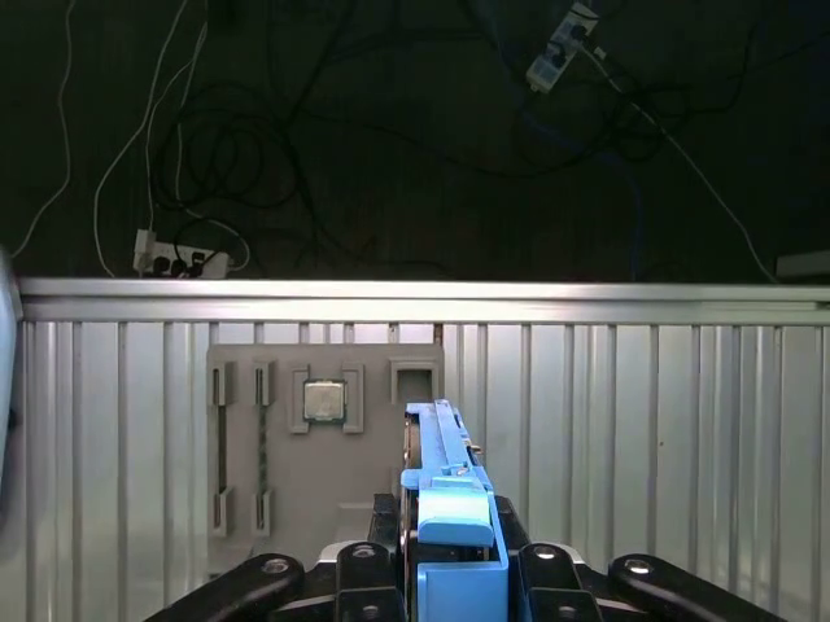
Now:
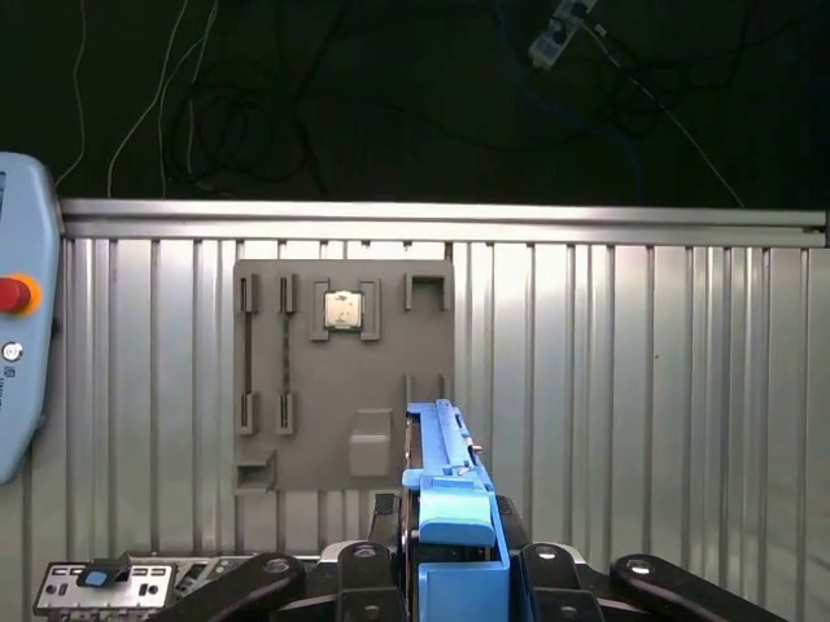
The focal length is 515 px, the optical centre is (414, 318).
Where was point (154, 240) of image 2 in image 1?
[122, 322]
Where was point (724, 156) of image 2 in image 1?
[727, 181]
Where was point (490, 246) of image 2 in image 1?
[483, 327]
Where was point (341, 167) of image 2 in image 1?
[334, 194]
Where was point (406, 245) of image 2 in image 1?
[392, 327]
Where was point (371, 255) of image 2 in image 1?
[355, 339]
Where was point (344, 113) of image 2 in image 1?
[336, 138]
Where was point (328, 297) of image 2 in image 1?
[308, 387]
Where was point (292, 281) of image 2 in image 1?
[269, 371]
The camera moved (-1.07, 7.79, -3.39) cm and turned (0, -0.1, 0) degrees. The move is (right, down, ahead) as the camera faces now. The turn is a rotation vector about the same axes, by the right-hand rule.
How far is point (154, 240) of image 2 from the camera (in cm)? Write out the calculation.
In image 1: (122, 322)
Lens distortion: small
With the camera's turn undone = (122, 322) rotated by (0, 0.1, 0) degrees = (123, 322)
Disparity in y = 322 - 240 = 82 px
Pixels from centre = 322 - 318 = 4 px
Depth = (focal length · move down - pixels from centre · move ahead) / disparity = (515 · 7.79 - 4 · (-3.39)) / 82 = (4011.85 - (-13.56)) / 82 = 4025.41 / 82 = 49.1 cm
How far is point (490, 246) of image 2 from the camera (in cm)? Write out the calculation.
In image 1: (483, 327)
Lens distortion: small
With the camera's turn undone = (483, 327) rotated by (0, 0.1, 0) degrees = (484, 327)
Disparity in y = 327 - 246 = 81 px
Pixels from centre = 327 - 318 = 9 px
Depth = (focal length · move down - pixels from centre · move ahead) / disparity = (515 · 7.79 - 9 · (-3.39)) / 81 = (4011.85 - (-30.51)) / 81 = 4042.36 / 81 = 49.9 cm
